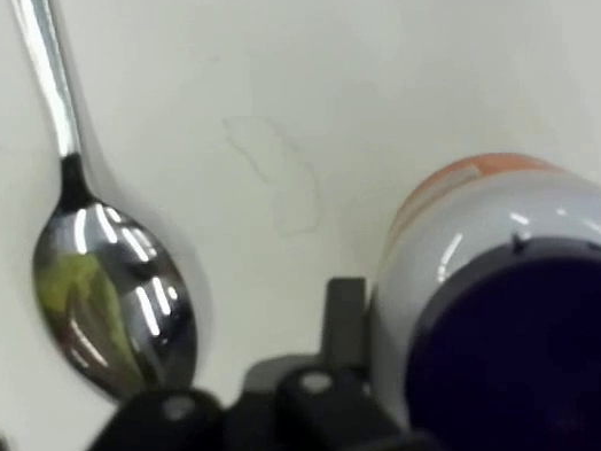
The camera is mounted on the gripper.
Find the depth of point 399,393. No need to be exact.
0.14m

Work out how far the spoon at pixel 114,305 is from the camera's viewpoint. No need to be exact.
0.24m

At what distance from the camera does point 149,25 appear? No need to be exact.
0.24m

What depth does the camera see point 57,145 at? No need to be exact.
0.25m

Point 236,442 is how far from the camera? No need to be exact.
0.12m

